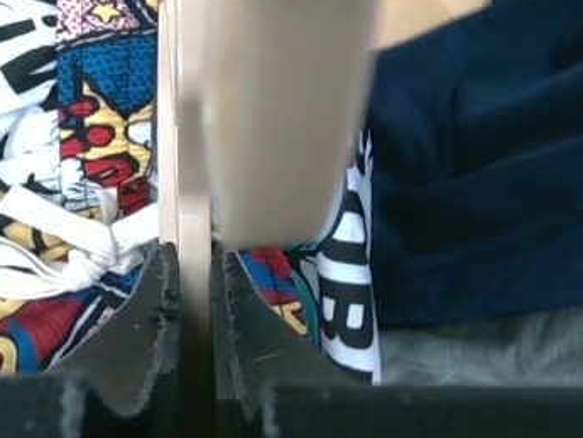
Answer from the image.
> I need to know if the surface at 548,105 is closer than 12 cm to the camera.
no
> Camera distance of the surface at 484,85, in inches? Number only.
16.4
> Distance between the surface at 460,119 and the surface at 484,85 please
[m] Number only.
0.031
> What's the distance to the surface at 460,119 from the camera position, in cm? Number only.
40.4
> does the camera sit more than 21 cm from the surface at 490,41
yes
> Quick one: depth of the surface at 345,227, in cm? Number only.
28.7
